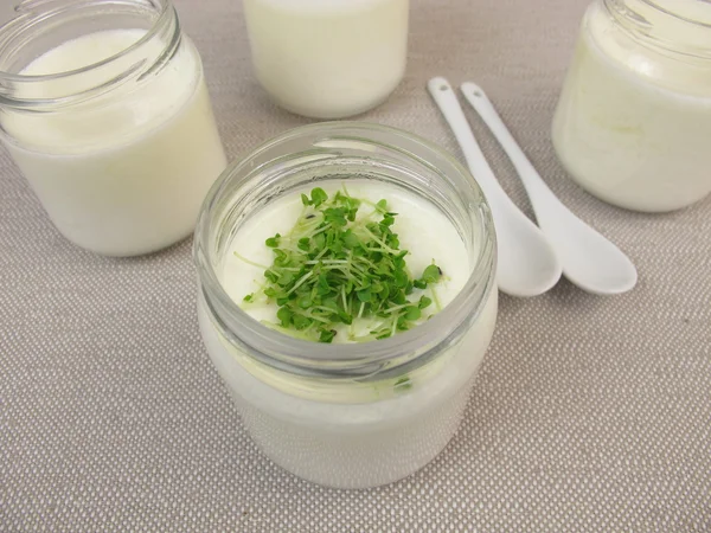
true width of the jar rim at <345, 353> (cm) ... 6.9
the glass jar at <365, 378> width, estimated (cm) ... 7.3
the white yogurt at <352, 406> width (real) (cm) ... 6.9
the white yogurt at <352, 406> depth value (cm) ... 23.4
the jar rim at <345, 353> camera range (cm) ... 21.7
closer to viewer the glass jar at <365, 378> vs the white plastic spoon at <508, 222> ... glass jar
